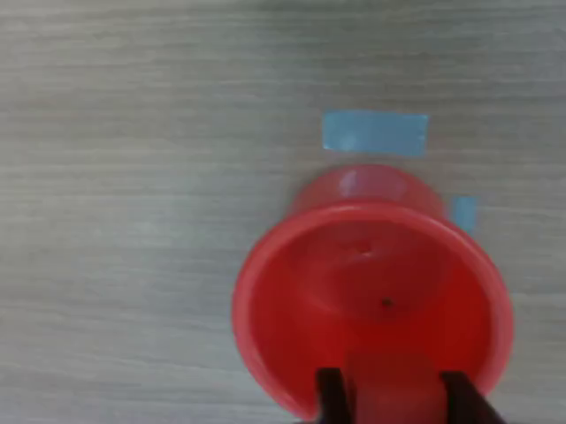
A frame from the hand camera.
<question>For my depth test, please say which of pixel (66, 78) and the red cube at (389, 389) is the farther object.</question>
<answer>Pixel (66, 78) is more distant.</answer>
<question>How far is pixel (494, 177) from me, looking through this camera? Roughly is fine.</question>
<answer>235 mm.</answer>
<question>Distance from pixel (521, 110) to the red cube at (389, 389)? Roughly is fine.</question>
<answer>It comes to 138 mm.</answer>
<question>From where this photo was taken, how far away is pixel (23, 77)? Roughly is fine.</question>
<answer>249 mm or so.</answer>
